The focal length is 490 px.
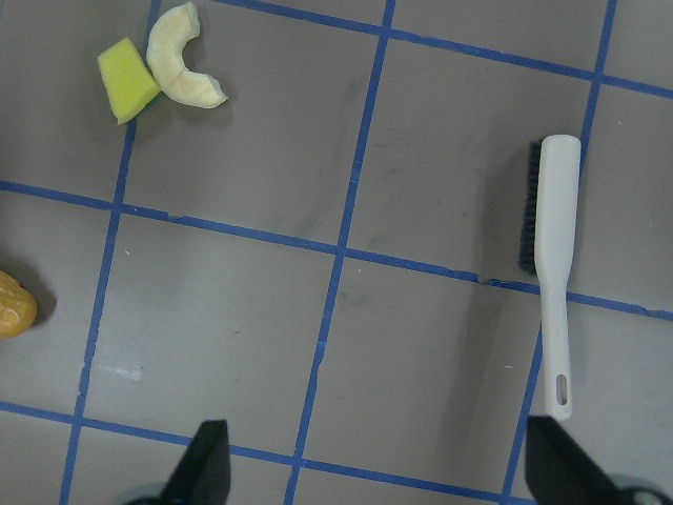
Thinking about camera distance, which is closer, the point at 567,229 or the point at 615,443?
the point at 567,229

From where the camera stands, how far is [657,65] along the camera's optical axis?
1.733 feet

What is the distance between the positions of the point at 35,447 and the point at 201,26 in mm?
493

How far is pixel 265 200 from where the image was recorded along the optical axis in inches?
20.70

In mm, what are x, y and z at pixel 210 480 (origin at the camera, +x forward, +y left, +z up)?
(125, 34, -59)

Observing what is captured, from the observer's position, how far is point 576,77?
1.729ft

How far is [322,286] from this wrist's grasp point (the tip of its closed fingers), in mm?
374

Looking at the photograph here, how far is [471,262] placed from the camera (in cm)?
53.4

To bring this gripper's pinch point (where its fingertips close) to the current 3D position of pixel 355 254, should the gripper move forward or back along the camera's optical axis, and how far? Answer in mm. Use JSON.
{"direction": "forward", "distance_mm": 371}

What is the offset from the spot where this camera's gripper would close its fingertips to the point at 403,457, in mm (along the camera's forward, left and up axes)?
(383, -57, -172)

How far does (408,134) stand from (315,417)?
12.85 inches

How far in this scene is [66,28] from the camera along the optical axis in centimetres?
51.3

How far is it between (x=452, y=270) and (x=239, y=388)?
268 millimetres

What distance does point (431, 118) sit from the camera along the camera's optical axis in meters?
0.525

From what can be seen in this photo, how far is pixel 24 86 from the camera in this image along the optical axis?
1.686 feet

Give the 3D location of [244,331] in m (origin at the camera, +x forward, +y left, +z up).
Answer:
(0.532, 0.108, -0.090)

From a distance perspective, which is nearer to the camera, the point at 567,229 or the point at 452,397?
the point at 567,229

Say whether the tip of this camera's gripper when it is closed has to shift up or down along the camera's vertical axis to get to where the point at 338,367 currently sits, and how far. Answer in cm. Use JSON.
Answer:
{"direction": "down", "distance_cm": 7.1}

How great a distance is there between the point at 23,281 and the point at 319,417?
353 millimetres

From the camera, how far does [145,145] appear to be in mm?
521

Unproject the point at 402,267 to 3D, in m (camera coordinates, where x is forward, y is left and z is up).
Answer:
(0.533, -0.065, -0.020)

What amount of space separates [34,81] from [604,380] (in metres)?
0.702

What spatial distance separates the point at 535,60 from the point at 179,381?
0.522 meters

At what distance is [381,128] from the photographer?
1.722 feet

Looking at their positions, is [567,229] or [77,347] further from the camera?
[77,347]
